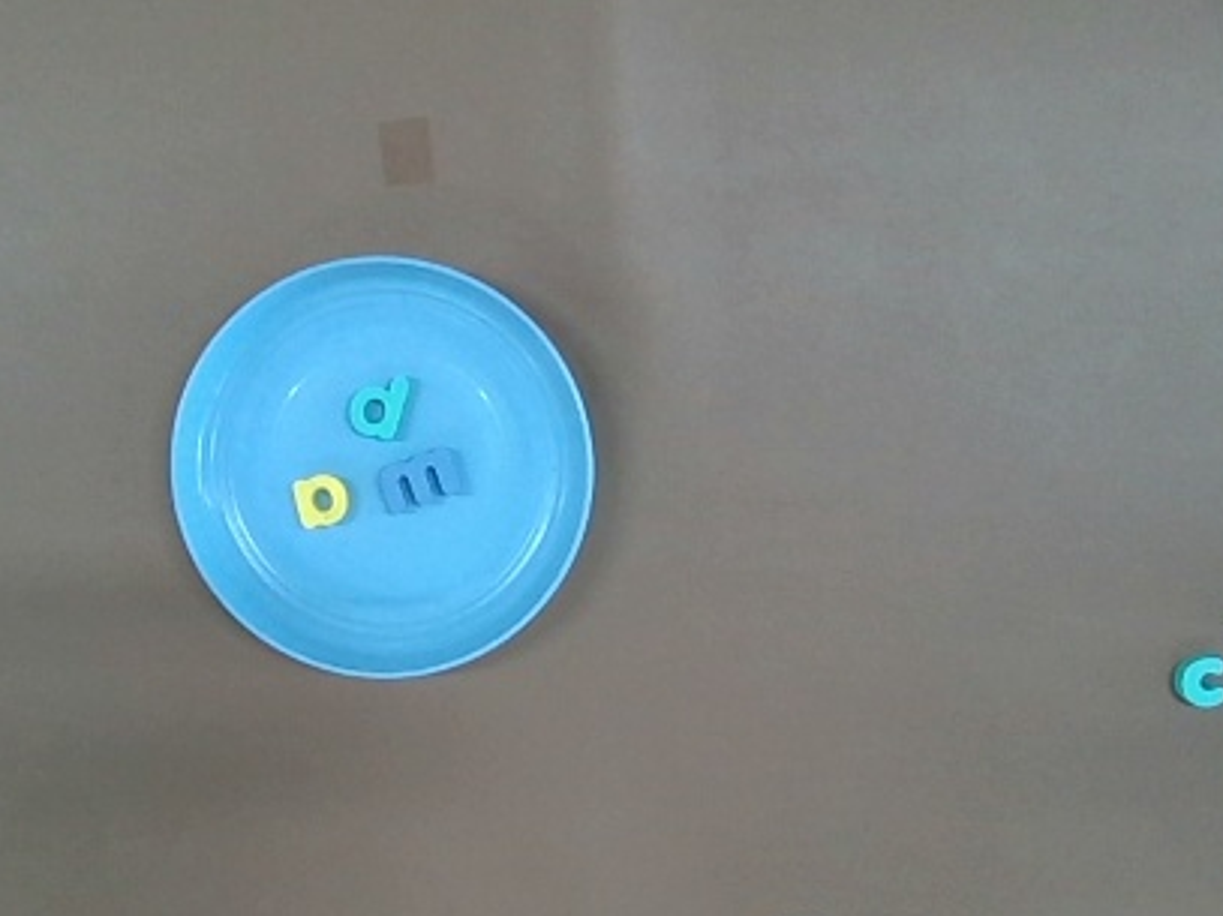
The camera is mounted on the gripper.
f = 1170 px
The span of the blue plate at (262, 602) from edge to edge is 20.1 cm.
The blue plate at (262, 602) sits 56.6 cm from the camera.
